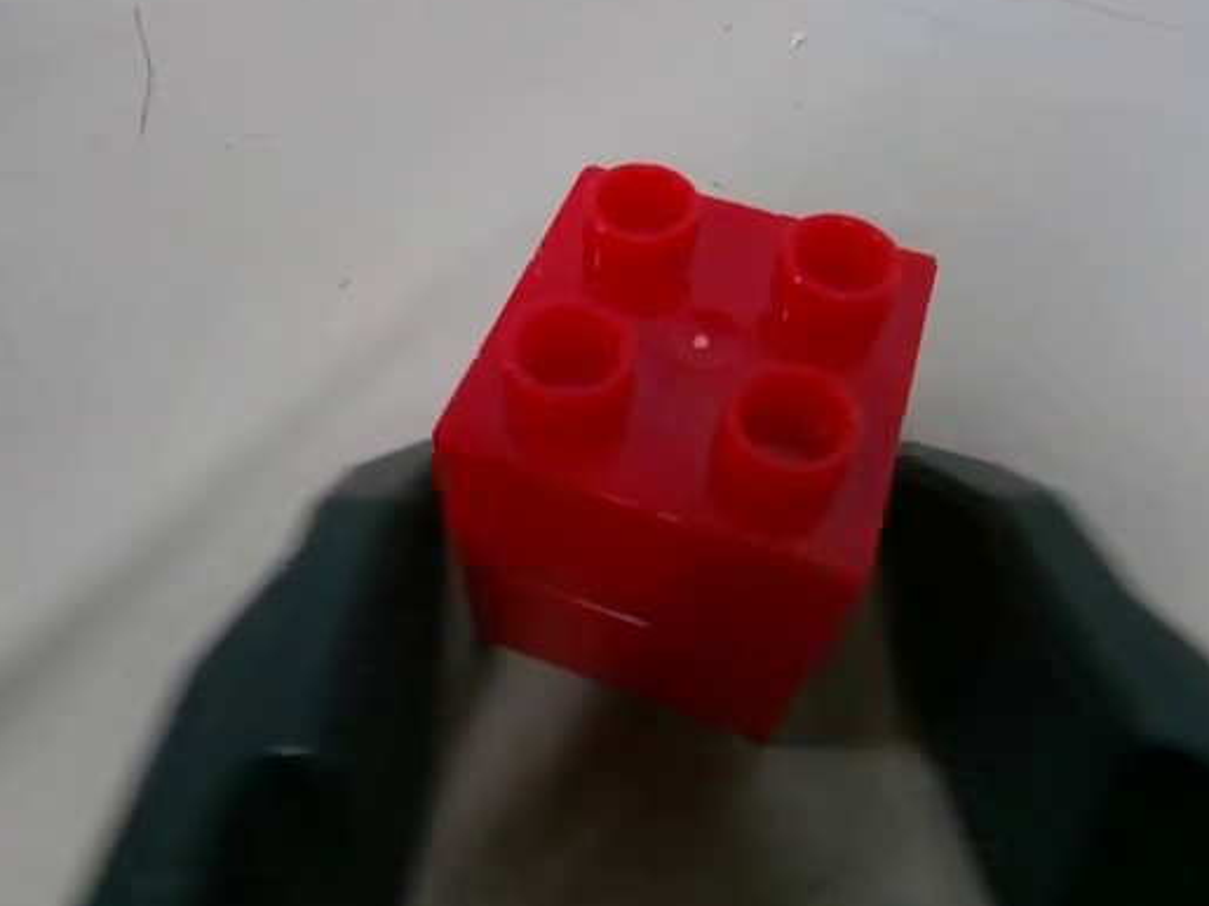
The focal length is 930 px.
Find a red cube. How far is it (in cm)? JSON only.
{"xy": [667, 435], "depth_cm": 7.2}
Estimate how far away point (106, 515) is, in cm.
10.1
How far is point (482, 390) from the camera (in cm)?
7.5
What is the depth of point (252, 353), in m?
0.11
